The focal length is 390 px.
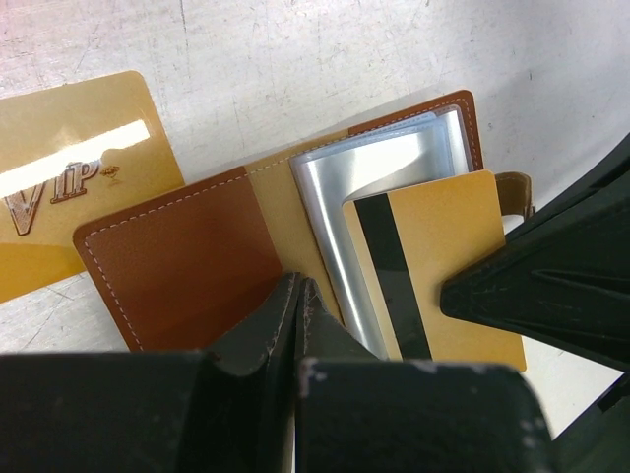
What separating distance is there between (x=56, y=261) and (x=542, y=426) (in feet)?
0.433

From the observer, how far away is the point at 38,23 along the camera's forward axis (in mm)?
110

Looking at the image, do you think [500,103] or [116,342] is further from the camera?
[500,103]

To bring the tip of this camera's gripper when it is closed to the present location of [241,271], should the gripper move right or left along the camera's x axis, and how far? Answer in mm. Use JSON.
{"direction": "left", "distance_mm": 21}

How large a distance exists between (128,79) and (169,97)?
0.043 ft

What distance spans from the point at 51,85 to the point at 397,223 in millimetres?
118

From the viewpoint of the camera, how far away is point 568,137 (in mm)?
215

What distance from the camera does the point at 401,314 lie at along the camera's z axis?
0.504 feet

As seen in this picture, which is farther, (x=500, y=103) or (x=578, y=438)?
(x=578, y=438)

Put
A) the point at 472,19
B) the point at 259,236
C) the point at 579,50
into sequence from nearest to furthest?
the point at 259,236 < the point at 472,19 < the point at 579,50

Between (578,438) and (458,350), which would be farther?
(578,438)

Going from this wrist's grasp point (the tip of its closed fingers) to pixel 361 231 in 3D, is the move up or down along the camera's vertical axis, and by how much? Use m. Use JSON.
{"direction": "up", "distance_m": 0.021}

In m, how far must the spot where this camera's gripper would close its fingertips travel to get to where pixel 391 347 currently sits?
0.048

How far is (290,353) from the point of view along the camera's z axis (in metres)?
0.085

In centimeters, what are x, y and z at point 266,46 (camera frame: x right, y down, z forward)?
(-1.7, -7.0, 13.8)

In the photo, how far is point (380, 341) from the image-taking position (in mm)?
161

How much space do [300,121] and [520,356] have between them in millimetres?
123

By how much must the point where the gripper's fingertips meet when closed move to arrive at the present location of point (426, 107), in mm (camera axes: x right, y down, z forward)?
(53, -73, 12)

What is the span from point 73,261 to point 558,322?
158mm

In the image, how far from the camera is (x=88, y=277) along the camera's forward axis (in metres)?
0.123

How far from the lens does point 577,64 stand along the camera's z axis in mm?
210

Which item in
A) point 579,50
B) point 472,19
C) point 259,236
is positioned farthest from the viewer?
point 579,50

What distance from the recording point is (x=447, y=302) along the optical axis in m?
0.144

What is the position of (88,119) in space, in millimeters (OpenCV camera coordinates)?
(-69, -37, 118)

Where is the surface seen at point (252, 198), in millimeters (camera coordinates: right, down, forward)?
(-21, -15, 138)

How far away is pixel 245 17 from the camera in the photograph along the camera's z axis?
0.134m

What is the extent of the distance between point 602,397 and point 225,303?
0.282 meters
